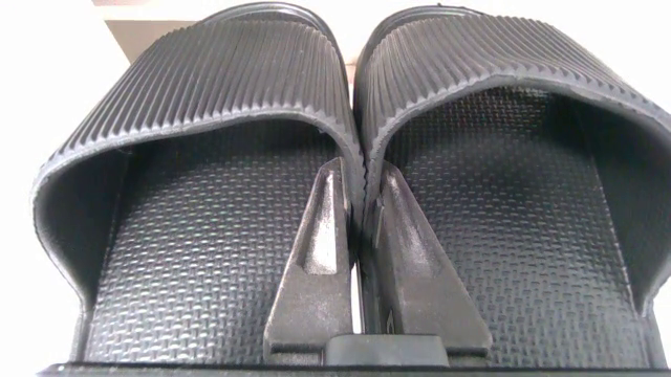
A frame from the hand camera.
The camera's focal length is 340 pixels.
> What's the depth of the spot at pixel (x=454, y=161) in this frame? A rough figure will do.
16 centimetres
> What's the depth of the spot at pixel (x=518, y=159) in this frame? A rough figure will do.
17 centimetres
